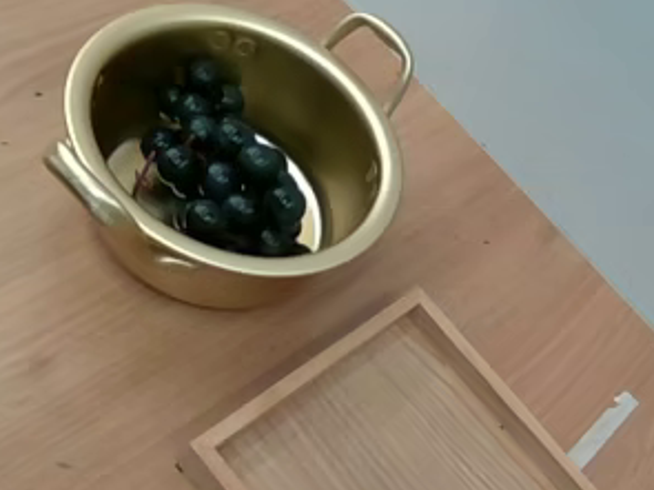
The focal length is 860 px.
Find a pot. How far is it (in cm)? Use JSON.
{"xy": [307, 103], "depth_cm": 48.0}
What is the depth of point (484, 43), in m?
0.55
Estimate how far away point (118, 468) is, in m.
0.38
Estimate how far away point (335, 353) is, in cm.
42.6
